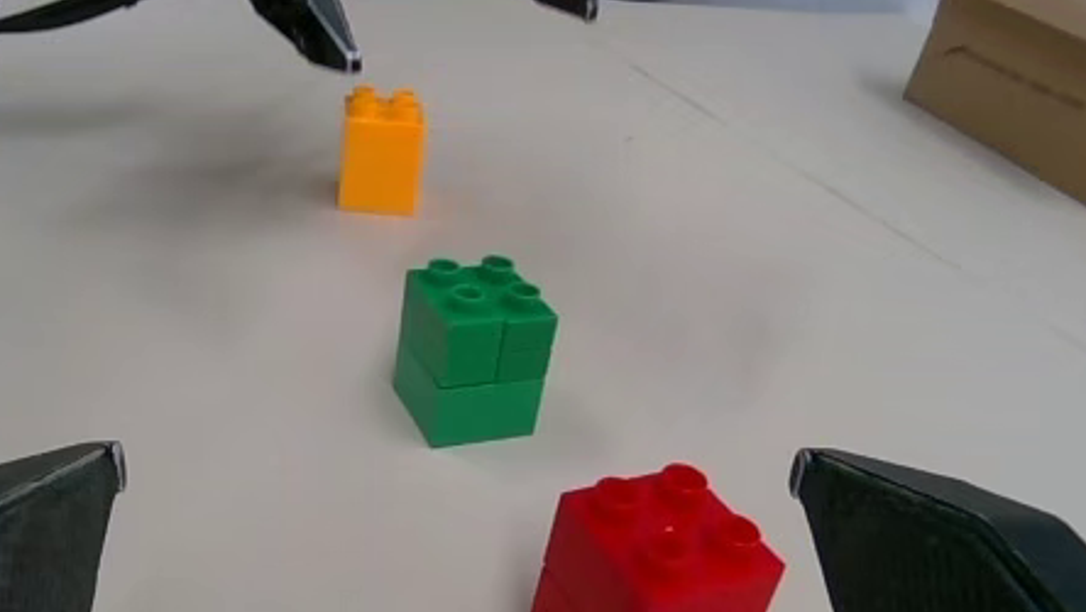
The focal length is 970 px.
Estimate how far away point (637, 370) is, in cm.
29.7
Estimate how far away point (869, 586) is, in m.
0.087
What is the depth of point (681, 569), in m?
0.167
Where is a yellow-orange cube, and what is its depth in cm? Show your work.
Position in the image: (382, 150)
Edges: (378, 214), (388, 95)
Span in pixels = √((388 − 378)² + (214 − 95)²) = 119 px
True span ≈ 4.4 cm
Depth = focal length × true span / span in pixels = 970 × 4.4 / 119 = 35.9 cm
